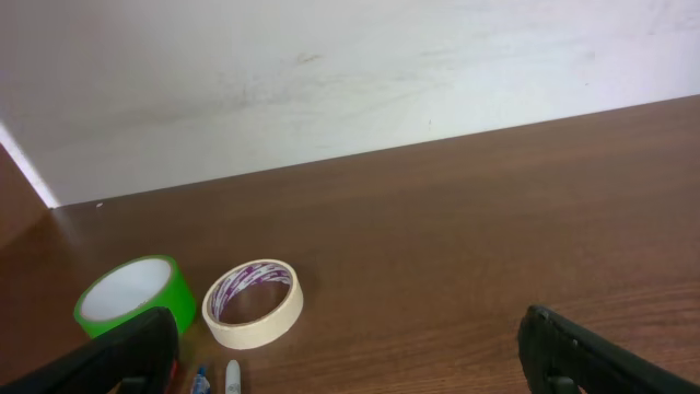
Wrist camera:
(1) Does the spot at <471, 212> appear deeper in the image than the spot at <283, 212>?
Solution: No
(2) Please tell me the depth of the spot at <46, 217> as seen from the camera. Answer in a sentence.
Solution: The image puts the spot at <46, 217> at a depth of 623 millimetres.
(3) what depth is the spot at <681, 198> at
Answer in a sentence.
Solution: Looking through the camera, the spot at <681, 198> is about 375 millimetres away.
